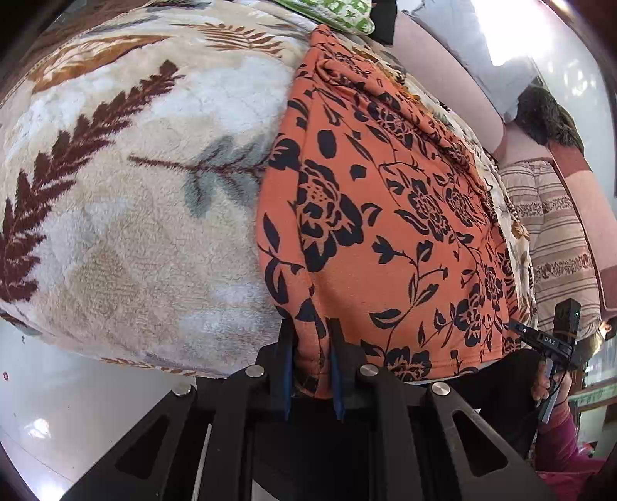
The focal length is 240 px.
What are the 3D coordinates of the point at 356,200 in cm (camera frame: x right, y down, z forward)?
(3.3, -4.3, 15.3)

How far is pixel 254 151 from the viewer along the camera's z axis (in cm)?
13.1

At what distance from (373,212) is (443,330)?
0.129m

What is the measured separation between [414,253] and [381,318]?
63 mm

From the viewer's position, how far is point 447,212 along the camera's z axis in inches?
9.49

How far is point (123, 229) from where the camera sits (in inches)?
3.46

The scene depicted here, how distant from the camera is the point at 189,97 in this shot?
118 millimetres

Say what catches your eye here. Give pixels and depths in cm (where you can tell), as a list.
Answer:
- leaf-patterned blanket (135, 192): 9.3 cm
- striped cushion (555, 246)

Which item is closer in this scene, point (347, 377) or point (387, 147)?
point (347, 377)

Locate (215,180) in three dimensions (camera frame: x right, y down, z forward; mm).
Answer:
(-50, -45, 115)

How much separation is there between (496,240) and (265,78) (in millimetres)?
466

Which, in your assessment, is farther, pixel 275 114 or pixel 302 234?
pixel 275 114

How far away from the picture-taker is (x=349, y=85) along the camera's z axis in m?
0.207

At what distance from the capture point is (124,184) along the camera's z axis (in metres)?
0.090

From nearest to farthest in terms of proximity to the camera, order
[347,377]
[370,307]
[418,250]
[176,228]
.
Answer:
[347,377] < [176,228] < [370,307] < [418,250]

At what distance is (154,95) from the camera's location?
4.16 inches

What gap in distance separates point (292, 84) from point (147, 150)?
13.5 centimetres

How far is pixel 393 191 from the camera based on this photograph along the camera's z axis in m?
0.183
